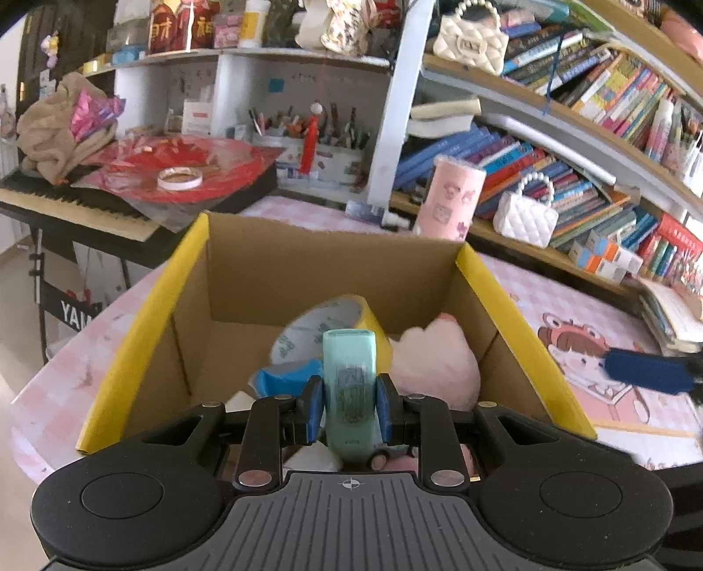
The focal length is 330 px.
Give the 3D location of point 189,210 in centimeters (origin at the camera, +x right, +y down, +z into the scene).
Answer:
(-23.8, -13.5, 42.3)

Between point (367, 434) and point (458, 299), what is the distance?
196 mm

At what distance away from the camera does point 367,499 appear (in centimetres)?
5.4

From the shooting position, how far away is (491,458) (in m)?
0.07

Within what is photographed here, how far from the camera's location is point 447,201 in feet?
1.50

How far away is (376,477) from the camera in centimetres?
6.0

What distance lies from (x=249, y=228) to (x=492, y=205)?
52.4 cm

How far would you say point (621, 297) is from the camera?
57.5 cm

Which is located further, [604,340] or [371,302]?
[604,340]

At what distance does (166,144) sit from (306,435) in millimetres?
739

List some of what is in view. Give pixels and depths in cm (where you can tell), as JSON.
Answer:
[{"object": "white quilted handbag", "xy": [525, 218], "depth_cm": 55.8}, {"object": "mint green stapler", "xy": [349, 387], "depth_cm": 12.8}, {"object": "cardboard box", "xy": [334, 264], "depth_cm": 28.8}, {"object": "tape ring", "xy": [180, 178]}, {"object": "pink plush toy", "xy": [435, 365], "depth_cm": 23.0}, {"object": "pink patterned cup", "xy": [453, 202], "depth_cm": 45.5}]

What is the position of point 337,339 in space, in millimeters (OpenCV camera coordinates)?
(-6, 15, 133)

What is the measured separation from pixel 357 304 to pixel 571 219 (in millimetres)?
614

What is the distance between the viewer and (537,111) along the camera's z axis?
0.52m

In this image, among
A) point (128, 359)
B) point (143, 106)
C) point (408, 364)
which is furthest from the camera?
point (143, 106)

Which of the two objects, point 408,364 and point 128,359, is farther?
point 408,364

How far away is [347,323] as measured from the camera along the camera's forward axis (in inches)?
9.00

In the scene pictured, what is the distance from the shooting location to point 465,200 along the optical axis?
17.82 inches
